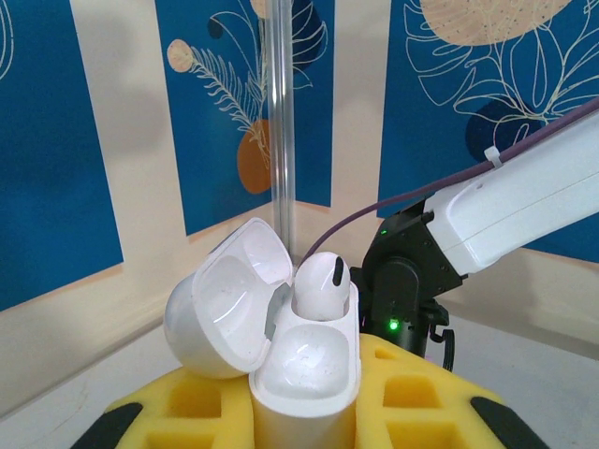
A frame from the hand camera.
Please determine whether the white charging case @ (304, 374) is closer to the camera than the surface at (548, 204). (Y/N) Y.
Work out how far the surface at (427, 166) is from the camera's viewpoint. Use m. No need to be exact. 0.68 metres.
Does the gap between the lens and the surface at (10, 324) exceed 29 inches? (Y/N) N.
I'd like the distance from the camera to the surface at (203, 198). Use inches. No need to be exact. 28 inches.
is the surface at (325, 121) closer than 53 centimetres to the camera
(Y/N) N.
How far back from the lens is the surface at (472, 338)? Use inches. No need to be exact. 23 inches.
